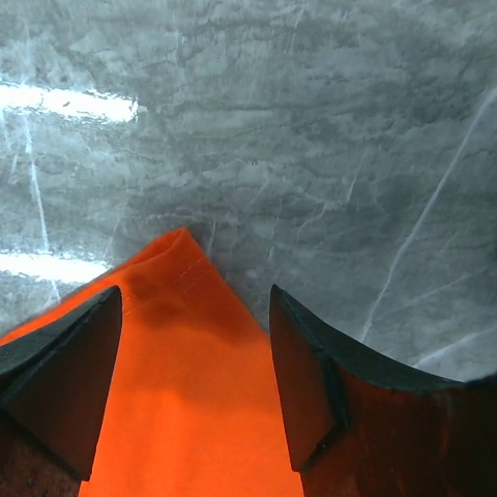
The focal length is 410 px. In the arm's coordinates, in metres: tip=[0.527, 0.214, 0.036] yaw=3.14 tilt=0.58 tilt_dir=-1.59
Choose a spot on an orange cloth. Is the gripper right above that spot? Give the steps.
Orange cloth: at (194, 419)
Going straight down, the gripper lands at: (195, 282)
Error right in the picture ≈ -0.002 m
Error up in the picture ≈ -0.068 m
Picture right, in the arm's axes = (cos(yaw), sin(yaw)) = (cos(3.14), sin(3.14)) = (-1.000, 0.002)
Picture up, in the arm's axes = (-sin(yaw), cos(yaw)) = (-0.002, -1.000)
Move = error right × picture right + error up × picture up = -0.002 × (-1.000, 0.002) + (-0.068) × (-0.002, -1.000) = (0.002, 0.068) m
New position = tip + move = (0.527, 0.214) + (0.002, 0.068) = (0.529, 0.282) m
Distance to move = √(0.002² + 0.068²) = 0.068 m
Lined up (within 0.02 m)? 0.068 ≥ 0.02, so no
